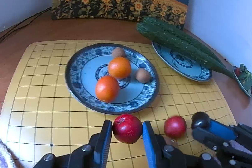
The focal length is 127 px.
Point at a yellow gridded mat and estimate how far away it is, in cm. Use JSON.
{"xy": [48, 115], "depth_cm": 14.1}
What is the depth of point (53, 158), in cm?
6.5
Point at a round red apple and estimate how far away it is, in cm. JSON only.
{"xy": [127, 128], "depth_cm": 11.2}
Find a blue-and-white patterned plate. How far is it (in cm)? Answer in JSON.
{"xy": [110, 108], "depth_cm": 16.1}
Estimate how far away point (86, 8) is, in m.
0.308
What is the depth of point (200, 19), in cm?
43.2
